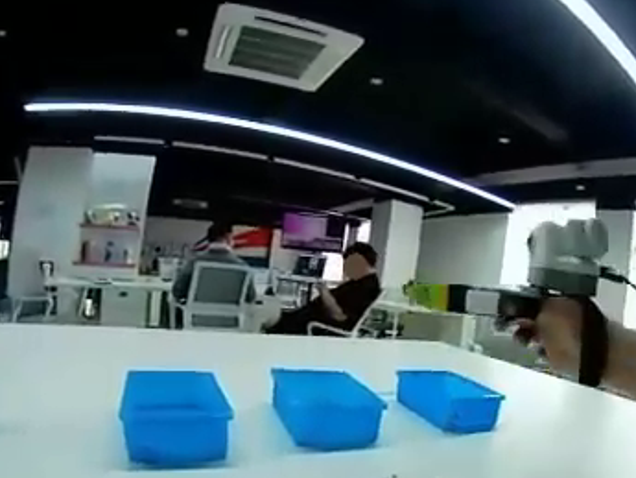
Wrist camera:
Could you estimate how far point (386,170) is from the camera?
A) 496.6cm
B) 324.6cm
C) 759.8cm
A) 496.6cm
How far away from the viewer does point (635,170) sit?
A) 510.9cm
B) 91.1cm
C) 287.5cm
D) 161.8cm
C) 287.5cm
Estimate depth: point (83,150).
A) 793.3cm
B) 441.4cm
B) 441.4cm
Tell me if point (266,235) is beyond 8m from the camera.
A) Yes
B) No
B) No
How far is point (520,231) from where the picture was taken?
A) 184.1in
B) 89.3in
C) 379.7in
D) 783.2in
A) 184.1in
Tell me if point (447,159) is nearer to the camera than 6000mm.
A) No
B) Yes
B) Yes
